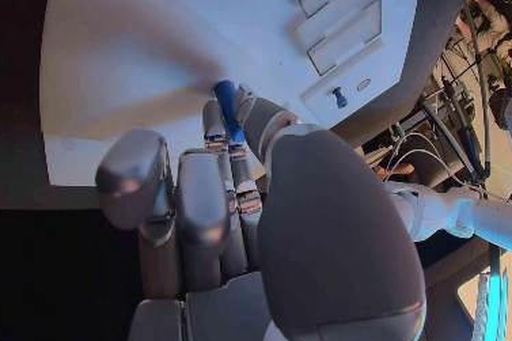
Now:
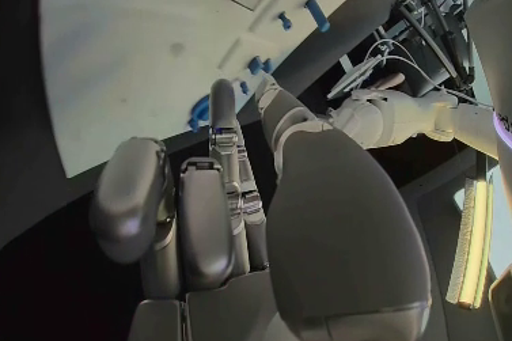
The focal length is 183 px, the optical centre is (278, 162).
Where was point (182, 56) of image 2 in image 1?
hidden
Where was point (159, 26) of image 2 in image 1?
[214, 51]
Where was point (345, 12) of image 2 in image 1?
[383, 101]
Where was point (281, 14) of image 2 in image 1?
[337, 89]
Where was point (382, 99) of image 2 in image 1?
[412, 194]
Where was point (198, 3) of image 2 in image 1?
[266, 44]
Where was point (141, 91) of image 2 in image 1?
[167, 125]
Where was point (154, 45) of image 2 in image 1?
[199, 73]
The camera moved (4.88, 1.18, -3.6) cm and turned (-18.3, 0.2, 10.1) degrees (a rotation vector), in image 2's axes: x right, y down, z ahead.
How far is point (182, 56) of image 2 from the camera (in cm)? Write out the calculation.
Match in image 1: hidden, so can't triangulate
Estimated depth ≈ 18.2 cm
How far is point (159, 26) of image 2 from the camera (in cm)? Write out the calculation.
Match in image 1: (214, 51)
Lens distortion: too large to triangulate
Estimated depth ≈ 12.8 cm
